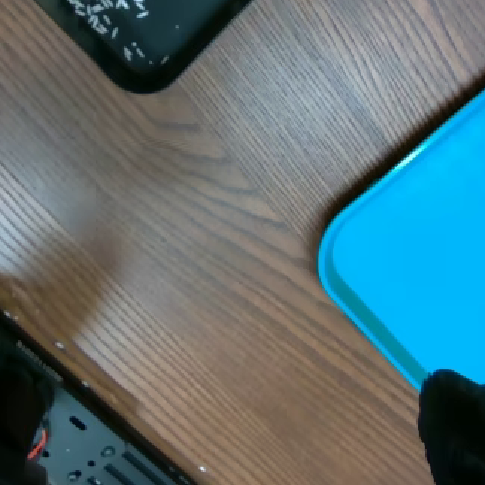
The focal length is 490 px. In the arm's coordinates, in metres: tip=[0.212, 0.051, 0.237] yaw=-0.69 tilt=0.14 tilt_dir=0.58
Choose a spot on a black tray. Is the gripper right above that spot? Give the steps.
Black tray: pixel (188, 8)
Going straight down, the gripper lands at: (177, 152)
Offset right in the picture ≈ 0.007 m
Offset up in the picture ≈ 0.092 m
Picture right, in the arm's axes = (cos(yaw), sin(yaw)) = (cos(-0.69), sin(-0.69)) = (0.771, -0.637)
Picture up, in the arm's axes = (-sin(yaw), cos(yaw)) = (0.637, 0.771)
Move = offset right × picture right + offset up × picture up = 0.007 × (0.771, -0.637) + 0.092 × (0.637, 0.771) = (0.064, 0.066) m
New position = tip + move = (0.212, 0.051) + (0.064, 0.066) = (0.276, 0.117) m
Distance to move = √(0.064² + 0.066²) = 0.092 m
Lined up (within 0.02 m)? 0.092 ≥ 0.02, so no
